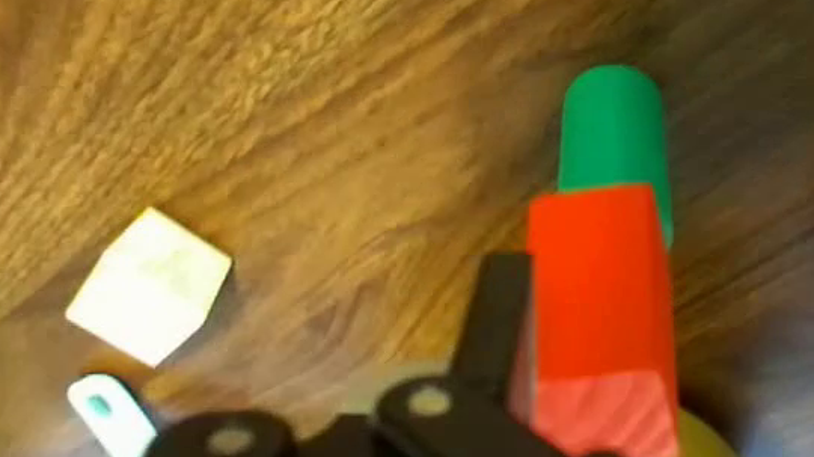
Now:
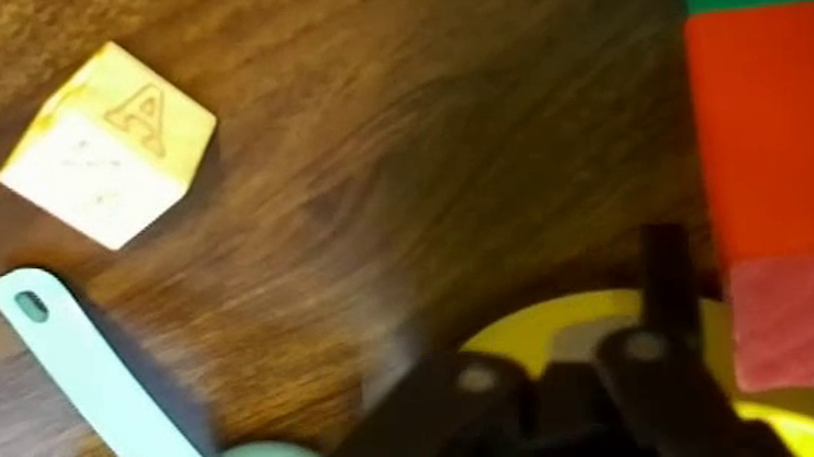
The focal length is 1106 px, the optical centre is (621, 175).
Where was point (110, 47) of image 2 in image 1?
[149, 211]
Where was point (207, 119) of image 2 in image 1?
[222, 263]
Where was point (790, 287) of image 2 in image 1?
[562, 410]
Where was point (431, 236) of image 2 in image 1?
[408, 344]
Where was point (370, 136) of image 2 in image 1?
[350, 270]
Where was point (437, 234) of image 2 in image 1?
[412, 343]
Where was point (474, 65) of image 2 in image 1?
[425, 215]
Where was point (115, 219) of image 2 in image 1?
[153, 343]
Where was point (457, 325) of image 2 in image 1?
hidden
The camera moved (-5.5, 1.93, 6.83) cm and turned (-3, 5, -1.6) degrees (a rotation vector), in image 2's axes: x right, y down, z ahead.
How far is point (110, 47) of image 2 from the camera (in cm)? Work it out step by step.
Match in image 1: (149, 211)
Lens distortion: small
With the camera's turn undone = (149, 211) rotated by (3, -5, 1.6) degrees = (30, 138)
Parallax in y = 138 - 47 = 91 px
Pixels from centre = 138 - 175 = -37 px
Depth = (focal length * move down - pixels from centre * move ahead) / parallax = (1106 * 1.93 - (-37) * 6.83) / 91 = (2134.58 - (-252.71)) / 91 = 2387.29 / 91 = 26.2 cm
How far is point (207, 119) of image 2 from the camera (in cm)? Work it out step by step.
Match in image 1: (222, 263)
Lens distortion: small
With the camera's turn undone = (222, 263) rotated by (3, -5, 1.6) degrees = (109, 194)
Parallax in x = 109 - 207 = -98 px
Pixels from centre = 109 - 621 = -512 px
Depth = (focal length * move right - pixels from centre * move ahead) / parallax = (1106 * (-5.5) - (-512) * 6.83) / (-98) = (-6083 - (-3496.96)) / (-98) = -2586.04 / (-98) = 26.4 cm
